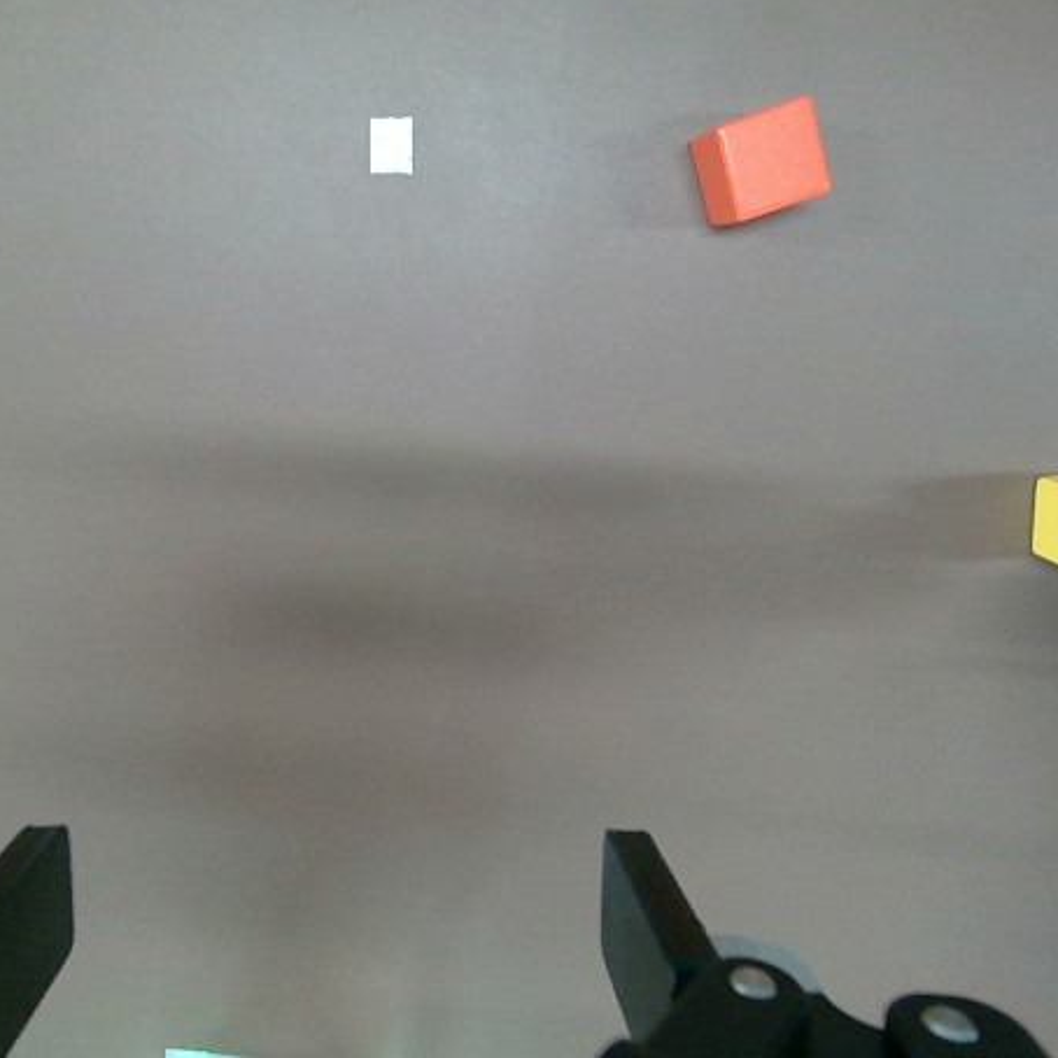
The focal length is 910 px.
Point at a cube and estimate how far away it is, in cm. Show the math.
Position in the image: (758, 161)
Opposite edges: (746, 118), (777, 211)
Size in the image = √((777 − 746)² + (211 − 118)²) = 98 px
Physical size ≈ 4.9 cm
Depth = focal length × physical size ÷ size in the image = 910 × 4.9 ÷ 98 = 45.5 cm
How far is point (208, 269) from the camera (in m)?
0.523
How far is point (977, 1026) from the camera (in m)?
0.094
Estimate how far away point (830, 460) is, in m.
0.545
